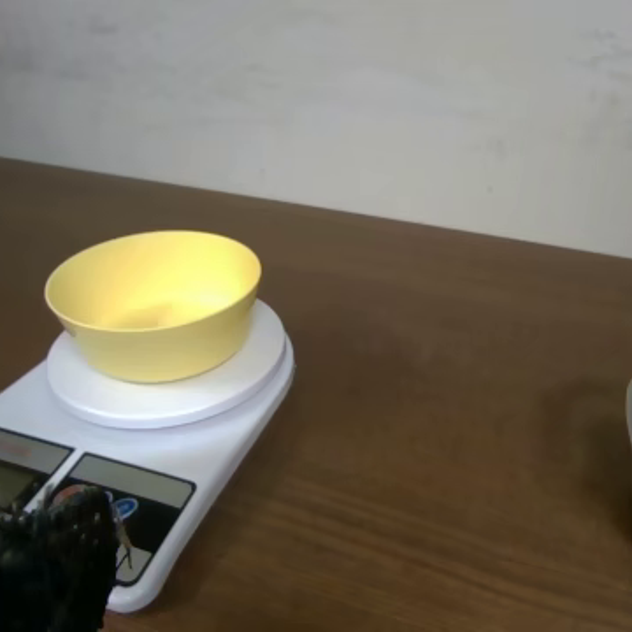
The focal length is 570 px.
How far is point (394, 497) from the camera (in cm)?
31.4
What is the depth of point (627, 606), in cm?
26.7
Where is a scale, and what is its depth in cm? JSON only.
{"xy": [141, 439], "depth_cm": 30.7}
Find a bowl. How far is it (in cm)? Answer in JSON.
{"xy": [153, 292], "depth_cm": 38.5}
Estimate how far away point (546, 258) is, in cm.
58.2
